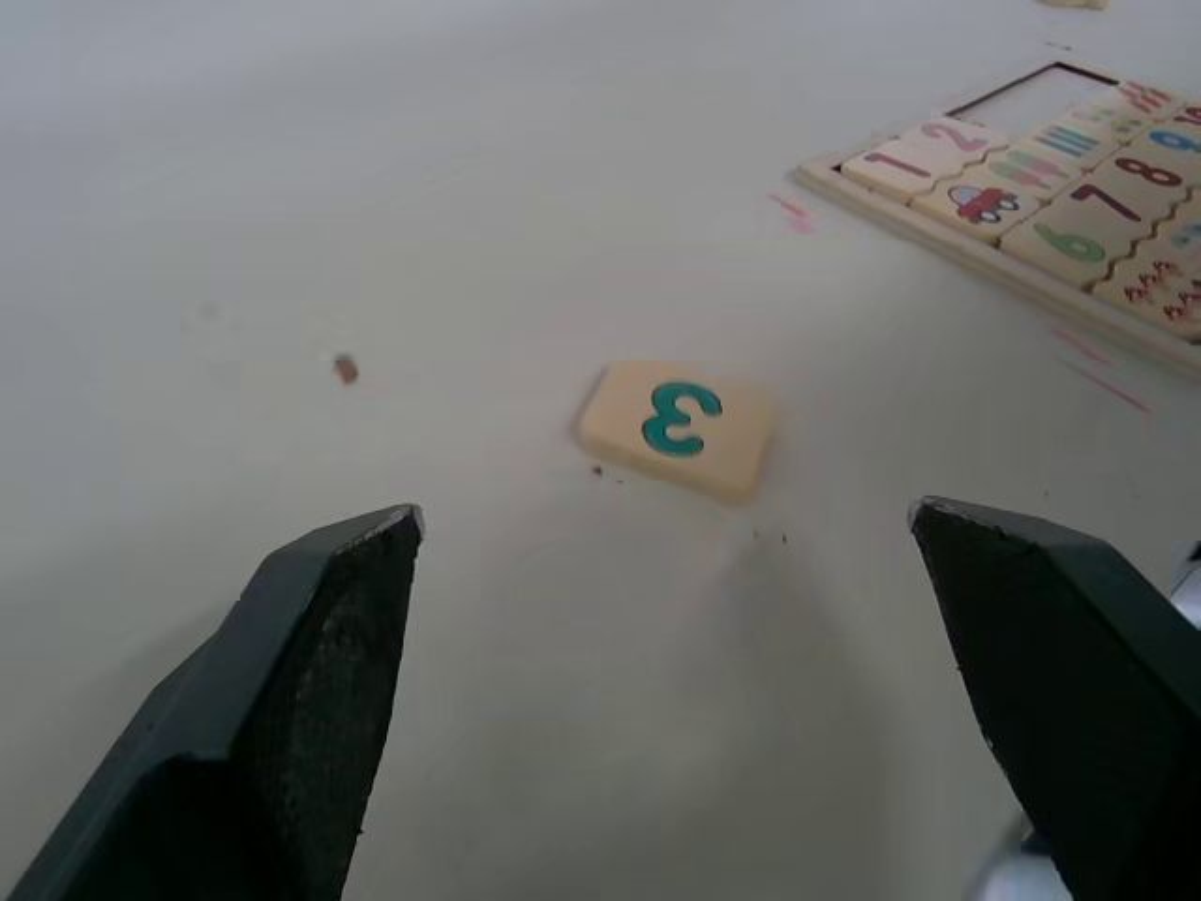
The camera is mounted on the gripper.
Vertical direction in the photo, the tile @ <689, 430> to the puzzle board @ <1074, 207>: up.
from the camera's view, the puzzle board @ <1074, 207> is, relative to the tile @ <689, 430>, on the right.
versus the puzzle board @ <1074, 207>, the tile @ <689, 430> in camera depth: closer
